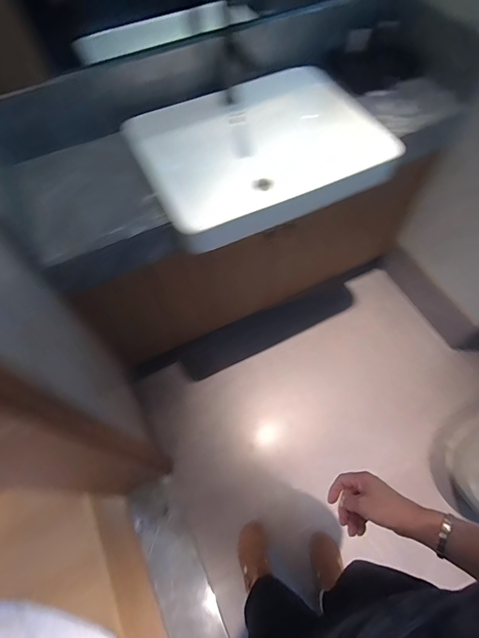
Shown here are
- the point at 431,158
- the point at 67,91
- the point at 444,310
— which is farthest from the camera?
the point at 444,310

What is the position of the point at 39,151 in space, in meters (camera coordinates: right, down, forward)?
(-0.479, -0.401, 0.827)

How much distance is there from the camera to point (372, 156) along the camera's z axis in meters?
0.900

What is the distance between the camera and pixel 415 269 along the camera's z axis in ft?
4.751

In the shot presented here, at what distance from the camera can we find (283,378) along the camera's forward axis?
61.47 inches

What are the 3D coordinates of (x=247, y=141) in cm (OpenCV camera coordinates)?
(2.4, -52.1, 101.1)

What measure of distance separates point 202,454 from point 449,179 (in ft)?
4.379

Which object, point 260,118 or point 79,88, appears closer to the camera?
point 79,88

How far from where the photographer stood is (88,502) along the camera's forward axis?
49.22 inches

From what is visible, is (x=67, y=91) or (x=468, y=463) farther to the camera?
(x=468, y=463)

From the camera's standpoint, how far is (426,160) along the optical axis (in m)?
1.141

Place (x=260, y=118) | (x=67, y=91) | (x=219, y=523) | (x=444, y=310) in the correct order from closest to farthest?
(x=67, y=91), (x=260, y=118), (x=219, y=523), (x=444, y=310)

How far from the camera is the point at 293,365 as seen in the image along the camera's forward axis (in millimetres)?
1590

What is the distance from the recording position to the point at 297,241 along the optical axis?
155.7cm

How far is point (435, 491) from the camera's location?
1.330 metres

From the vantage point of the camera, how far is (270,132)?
101.4 cm

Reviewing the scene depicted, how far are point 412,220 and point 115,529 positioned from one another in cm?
158.6

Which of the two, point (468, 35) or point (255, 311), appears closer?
point (468, 35)

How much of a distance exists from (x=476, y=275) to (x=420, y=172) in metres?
0.442

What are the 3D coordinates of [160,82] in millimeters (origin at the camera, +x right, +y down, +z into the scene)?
(-205, -615, 897)

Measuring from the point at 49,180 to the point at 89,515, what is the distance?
44.31 inches

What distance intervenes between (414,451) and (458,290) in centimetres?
67.9

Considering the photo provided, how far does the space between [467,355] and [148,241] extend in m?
1.384
